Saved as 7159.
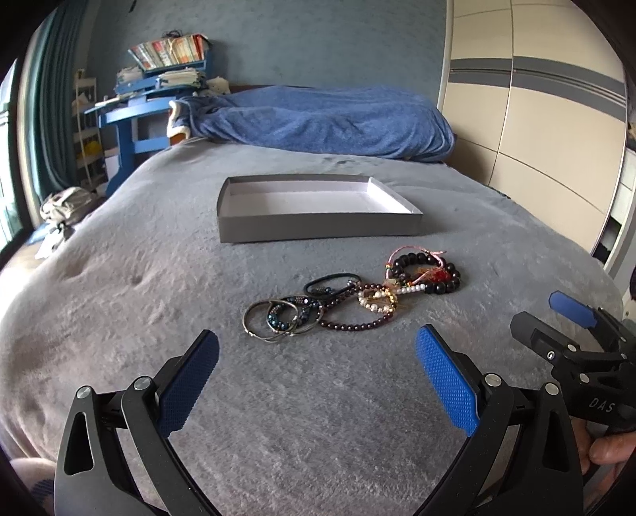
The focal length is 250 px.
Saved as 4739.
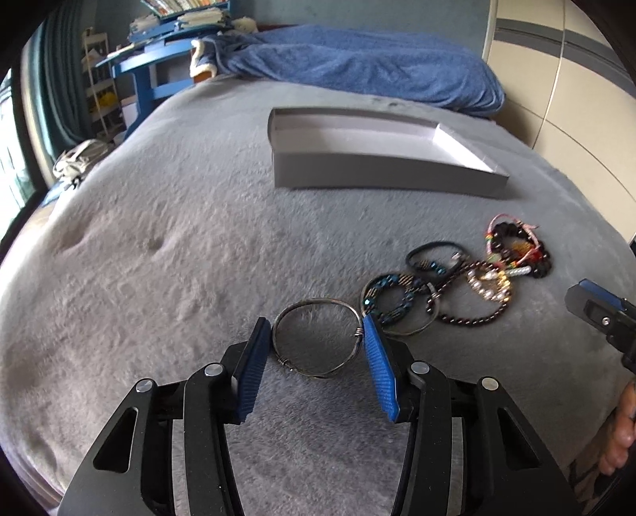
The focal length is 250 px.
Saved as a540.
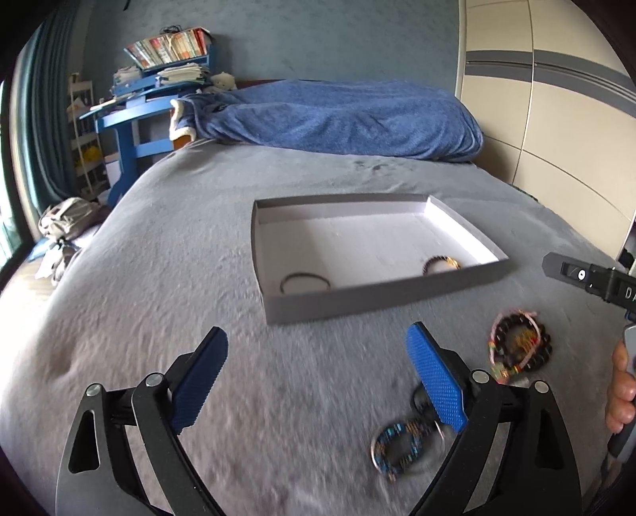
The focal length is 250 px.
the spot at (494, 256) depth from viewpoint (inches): 10.3
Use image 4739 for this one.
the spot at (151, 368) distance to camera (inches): 3.9
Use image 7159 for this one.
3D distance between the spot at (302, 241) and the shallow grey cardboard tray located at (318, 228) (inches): 1.1
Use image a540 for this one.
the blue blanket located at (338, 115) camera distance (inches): 33.9
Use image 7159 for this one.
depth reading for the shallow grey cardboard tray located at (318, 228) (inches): 12.1
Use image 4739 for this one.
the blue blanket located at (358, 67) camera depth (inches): 29.0
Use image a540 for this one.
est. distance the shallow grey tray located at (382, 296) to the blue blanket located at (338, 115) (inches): 35.7
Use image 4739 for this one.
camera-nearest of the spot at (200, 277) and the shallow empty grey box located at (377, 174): spot at (200, 277)
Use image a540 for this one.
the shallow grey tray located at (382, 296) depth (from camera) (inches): 8.0
